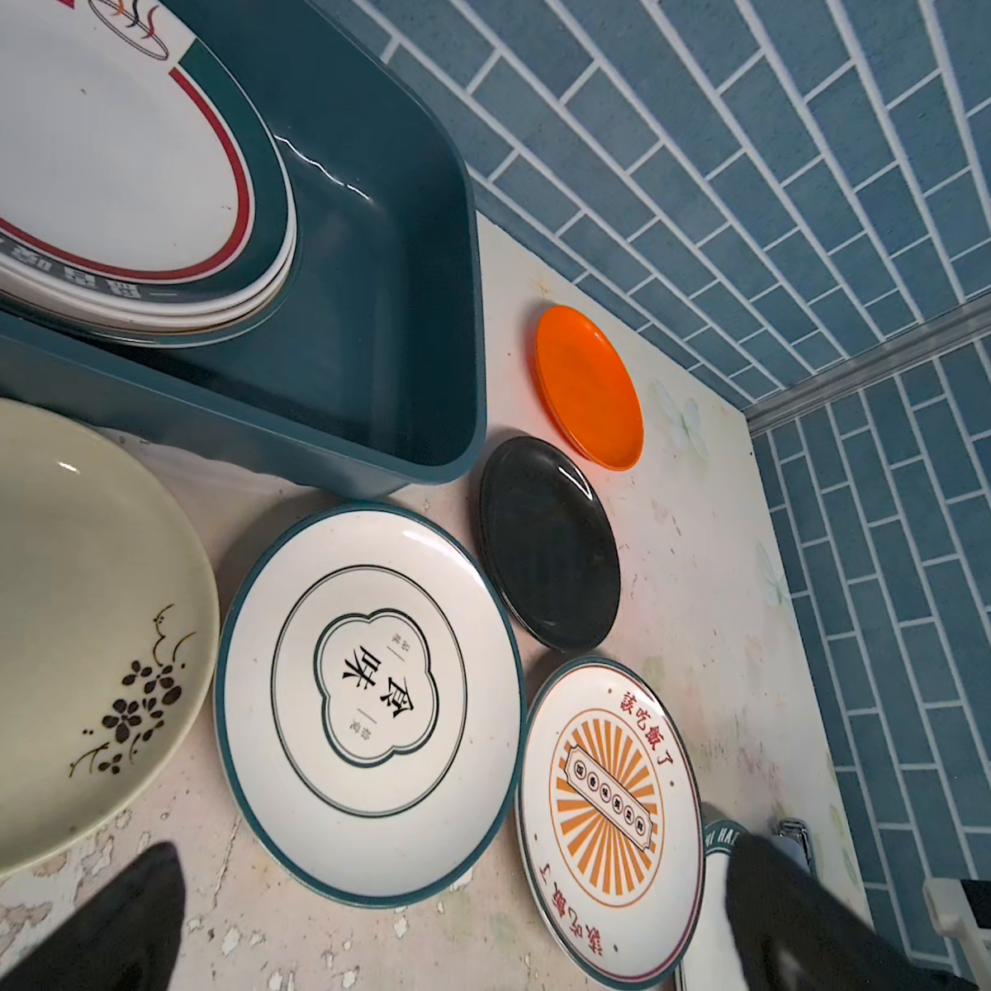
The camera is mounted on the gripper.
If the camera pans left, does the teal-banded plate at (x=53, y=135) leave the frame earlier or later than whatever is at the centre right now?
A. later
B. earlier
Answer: A.
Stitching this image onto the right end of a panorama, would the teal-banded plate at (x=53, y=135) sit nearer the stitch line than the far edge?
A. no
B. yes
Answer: B.
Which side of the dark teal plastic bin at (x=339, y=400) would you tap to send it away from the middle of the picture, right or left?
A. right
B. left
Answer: A.
